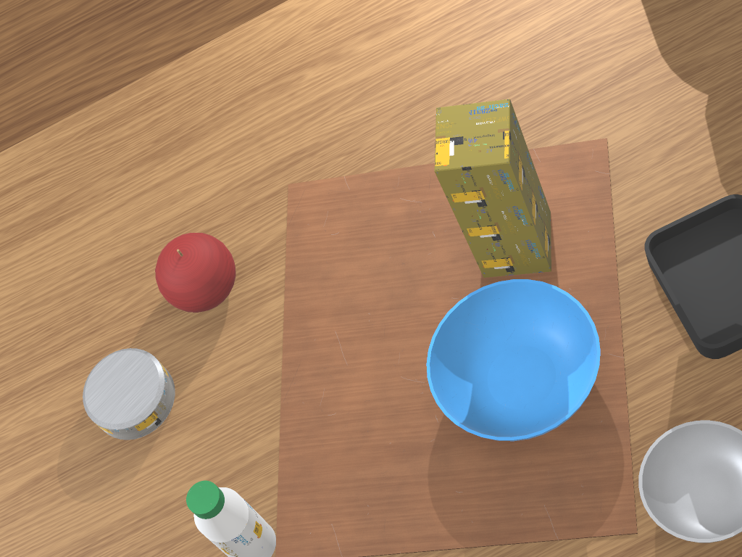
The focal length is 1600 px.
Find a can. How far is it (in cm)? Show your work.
Pixel: (129, 394)
Opposite edges: (97, 425), (160, 362)
Apparent size = √((160 - 97)² + (425 - 362)²) = 89 px
Physical size ≈ 8.4 cm
Depth = focal length · physical size / apparent size = 1600 · 8.4 / 89 = 151.0 cm
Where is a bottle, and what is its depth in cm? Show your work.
Pixel: (230, 521)
Opposite edges: (211, 541), (248, 504)
Apparent size = √((248 - 211)² + (541 - 504)²) = 52 px
Physical size ≈ 4.5 cm
Depth = focal length · physical size / apparent size = 1600 · 4.5 / 52 = 138.5 cm
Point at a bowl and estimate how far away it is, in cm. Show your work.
Pixel: (513, 360)
Opposite edges: (427, 360), (599, 360)
Apparent size = 599 - 427 = 172 px
Physical size ≈ 15.5 cm
Depth = focal length · physical size / apparent size = 1600 · 15.5 / 172 = 144.2 cm
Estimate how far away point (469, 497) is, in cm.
142.5
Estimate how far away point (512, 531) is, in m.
1.399
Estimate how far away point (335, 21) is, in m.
1.719
